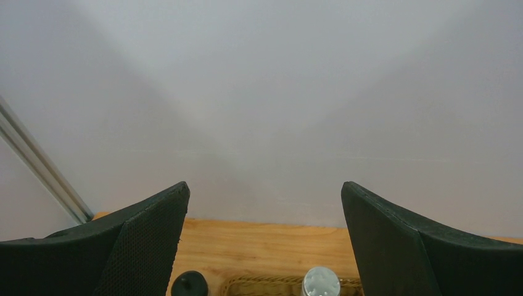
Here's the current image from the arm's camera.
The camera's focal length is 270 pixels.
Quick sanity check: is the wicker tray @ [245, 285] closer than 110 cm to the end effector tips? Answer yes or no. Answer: yes
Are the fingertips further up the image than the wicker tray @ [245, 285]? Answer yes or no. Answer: yes
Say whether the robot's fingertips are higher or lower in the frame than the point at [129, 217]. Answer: higher
